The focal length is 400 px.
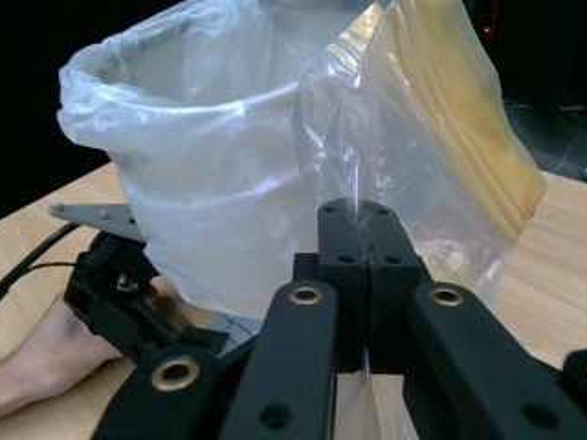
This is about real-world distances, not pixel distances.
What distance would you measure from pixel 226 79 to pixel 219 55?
19 millimetres

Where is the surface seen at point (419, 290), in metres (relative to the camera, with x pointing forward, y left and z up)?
(0.074, -0.024, -0.013)

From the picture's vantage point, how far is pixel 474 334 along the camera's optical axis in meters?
0.061

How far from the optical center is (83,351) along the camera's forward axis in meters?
0.323

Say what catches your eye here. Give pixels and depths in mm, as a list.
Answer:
- translucent white liner [180,138]: 168 mm

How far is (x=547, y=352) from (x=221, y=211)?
0.281 metres

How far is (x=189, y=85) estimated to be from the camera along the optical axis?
1.029 ft

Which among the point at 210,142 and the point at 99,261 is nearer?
the point at 210,142

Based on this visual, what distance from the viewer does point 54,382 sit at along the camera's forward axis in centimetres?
31.6

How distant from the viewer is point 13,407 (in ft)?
1.053

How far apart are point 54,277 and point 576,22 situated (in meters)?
1.585

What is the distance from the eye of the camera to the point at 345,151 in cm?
13.7

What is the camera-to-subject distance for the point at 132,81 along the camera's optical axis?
0.913 feet

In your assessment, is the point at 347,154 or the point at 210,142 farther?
the point at 210,142

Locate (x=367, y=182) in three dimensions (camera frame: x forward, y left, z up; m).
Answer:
(0.132, -0.025, 0.013)

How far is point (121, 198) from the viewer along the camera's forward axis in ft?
1.880

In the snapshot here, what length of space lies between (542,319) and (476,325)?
0.321 m

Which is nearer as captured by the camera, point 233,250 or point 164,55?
point 233,250
